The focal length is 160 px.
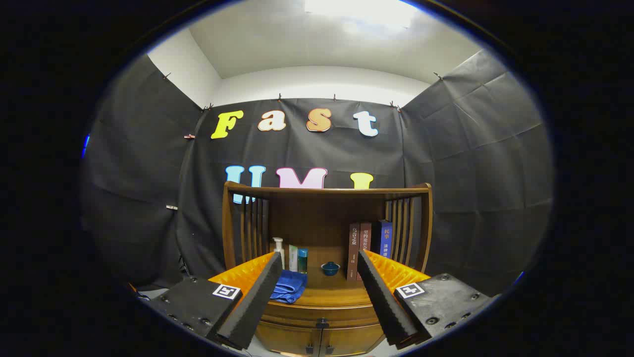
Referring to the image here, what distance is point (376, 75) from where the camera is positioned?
165.7 cm

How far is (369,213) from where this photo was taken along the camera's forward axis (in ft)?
2.270

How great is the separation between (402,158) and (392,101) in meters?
0.855

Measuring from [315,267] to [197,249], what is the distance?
1015 millimetres

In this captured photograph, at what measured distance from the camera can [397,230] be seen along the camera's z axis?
0.529 m

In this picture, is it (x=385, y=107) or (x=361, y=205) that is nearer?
(x=361, y=205)

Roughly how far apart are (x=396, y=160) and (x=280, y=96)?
1290 mm

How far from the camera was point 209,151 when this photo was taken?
1.067m

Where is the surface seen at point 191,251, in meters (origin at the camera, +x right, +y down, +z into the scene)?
(-1.047, 0.616, 0.880)

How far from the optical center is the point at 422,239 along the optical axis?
1.142 feet

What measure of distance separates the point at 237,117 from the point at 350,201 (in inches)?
49.47

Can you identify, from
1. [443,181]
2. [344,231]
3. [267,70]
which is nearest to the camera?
[344,231]

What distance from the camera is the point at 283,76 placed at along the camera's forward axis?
5.170 feet

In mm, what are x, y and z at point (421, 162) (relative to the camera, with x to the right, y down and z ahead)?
(756, -193, 1042)

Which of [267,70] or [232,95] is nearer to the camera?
[232,95]

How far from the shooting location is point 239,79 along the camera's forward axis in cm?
155.9

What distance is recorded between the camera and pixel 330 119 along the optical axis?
1248 millimetres
